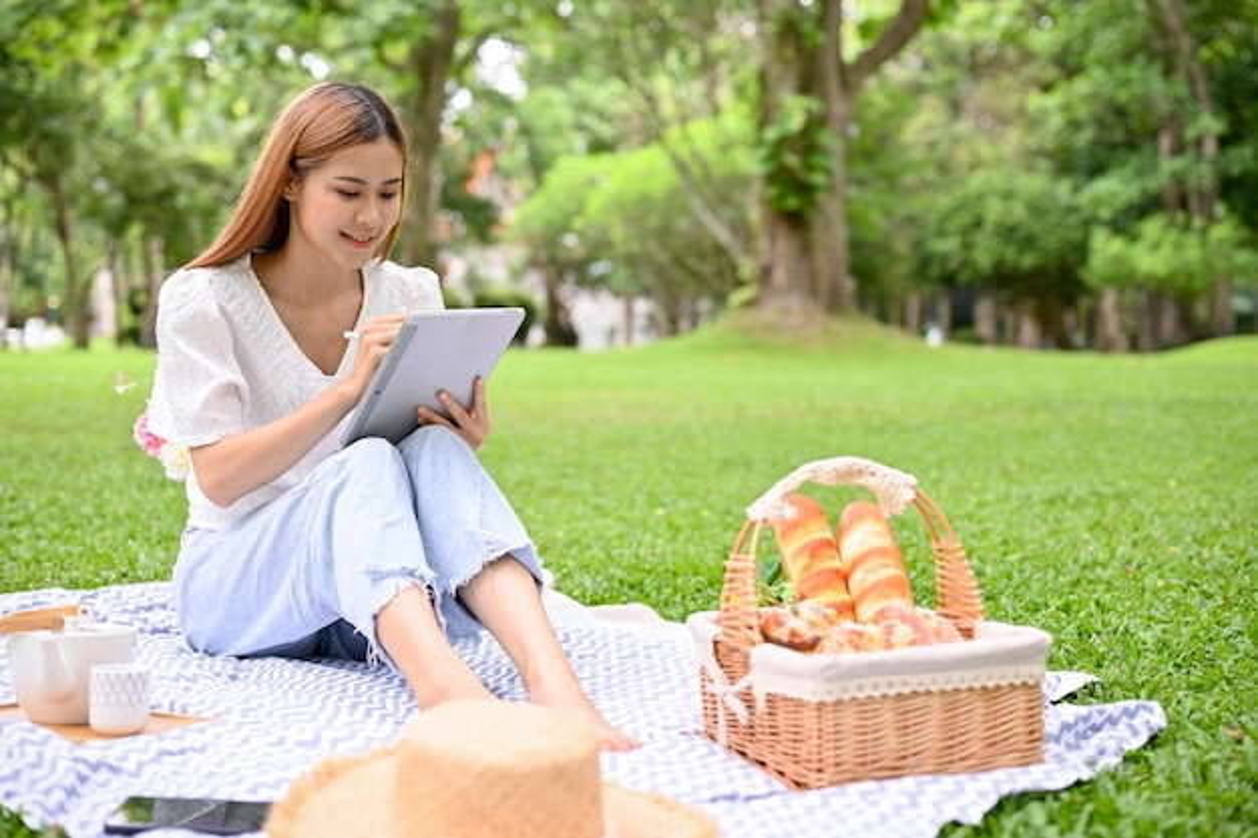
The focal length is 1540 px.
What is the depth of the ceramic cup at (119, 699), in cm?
256.4
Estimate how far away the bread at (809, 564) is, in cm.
287.3
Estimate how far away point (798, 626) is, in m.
2.58
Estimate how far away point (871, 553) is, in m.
2.82
